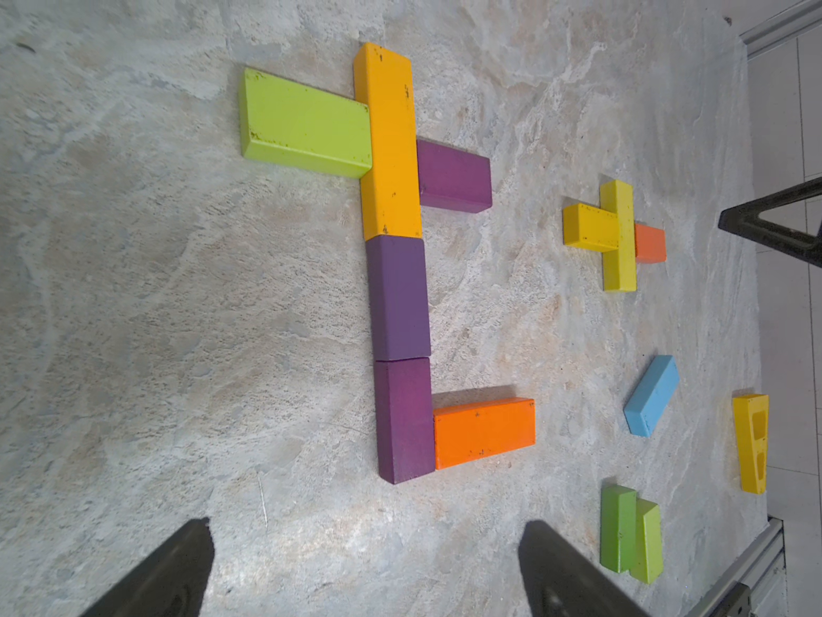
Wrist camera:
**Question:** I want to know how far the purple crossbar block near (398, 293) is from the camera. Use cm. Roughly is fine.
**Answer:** Around 18 cm

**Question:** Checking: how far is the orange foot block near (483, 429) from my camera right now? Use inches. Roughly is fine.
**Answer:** Around 8 in

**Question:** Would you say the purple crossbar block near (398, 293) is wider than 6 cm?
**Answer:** No

